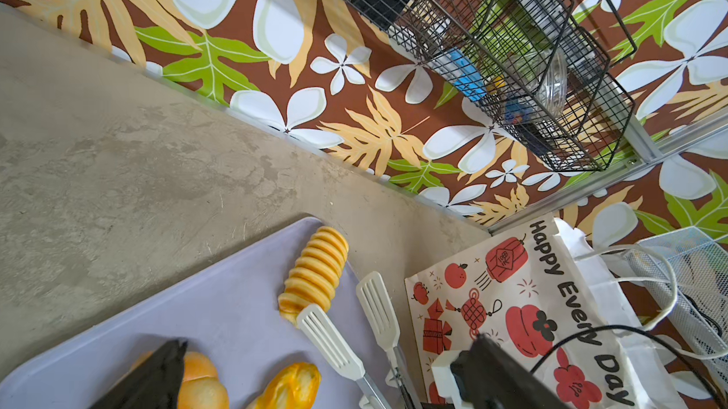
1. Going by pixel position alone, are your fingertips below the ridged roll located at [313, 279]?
Yes
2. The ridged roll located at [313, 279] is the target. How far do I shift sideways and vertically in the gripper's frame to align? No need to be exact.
Left: 25 mm, down: 181 mm
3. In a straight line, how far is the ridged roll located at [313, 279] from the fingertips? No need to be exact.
About 294 mm
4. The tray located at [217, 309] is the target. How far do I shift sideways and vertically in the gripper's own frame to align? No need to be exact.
Left: 130 mm, down: 173 mm
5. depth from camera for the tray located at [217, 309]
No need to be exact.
About 332 mm
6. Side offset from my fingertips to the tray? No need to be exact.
Left: 130 mm
